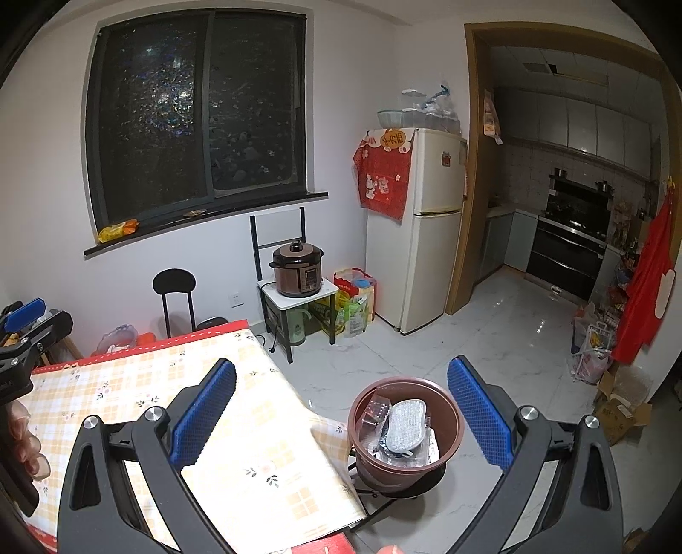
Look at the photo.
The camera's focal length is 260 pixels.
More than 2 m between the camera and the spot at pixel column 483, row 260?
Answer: yes
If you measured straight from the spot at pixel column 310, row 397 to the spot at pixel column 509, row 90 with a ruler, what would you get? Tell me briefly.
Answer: ~3.83 m
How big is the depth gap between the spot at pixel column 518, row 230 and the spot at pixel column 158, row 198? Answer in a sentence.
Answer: My estimate is 1.30 m.
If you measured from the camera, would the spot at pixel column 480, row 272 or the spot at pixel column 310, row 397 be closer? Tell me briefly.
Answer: Looks like the spot at pixel column 310, row 397.
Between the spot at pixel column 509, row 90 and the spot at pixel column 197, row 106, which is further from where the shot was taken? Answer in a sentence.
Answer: The spot at pixel column 509, row 90 is the more distant one.
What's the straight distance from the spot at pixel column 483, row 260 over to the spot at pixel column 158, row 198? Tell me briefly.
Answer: Best guess: 2.76 m.
